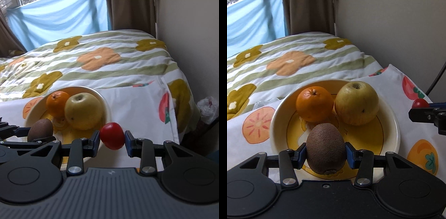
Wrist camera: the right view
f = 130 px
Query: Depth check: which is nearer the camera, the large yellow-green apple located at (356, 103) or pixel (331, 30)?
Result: The large yellow-green apple located at (356, 103).
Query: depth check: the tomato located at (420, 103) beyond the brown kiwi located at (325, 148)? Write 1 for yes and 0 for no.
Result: 1
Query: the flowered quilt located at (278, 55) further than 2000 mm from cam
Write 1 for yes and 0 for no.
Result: 0
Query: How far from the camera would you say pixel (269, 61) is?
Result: Around 69.2 cm.
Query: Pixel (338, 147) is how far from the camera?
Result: Around 12.4 cm.
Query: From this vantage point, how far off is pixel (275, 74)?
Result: Around 59.5 cm.
